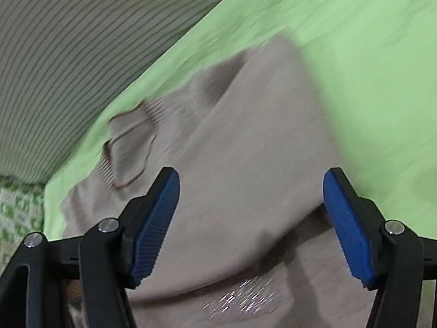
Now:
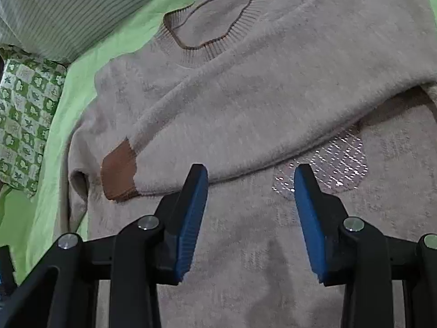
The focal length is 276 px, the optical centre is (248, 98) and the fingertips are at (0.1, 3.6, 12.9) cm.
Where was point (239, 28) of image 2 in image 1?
[151, 163]
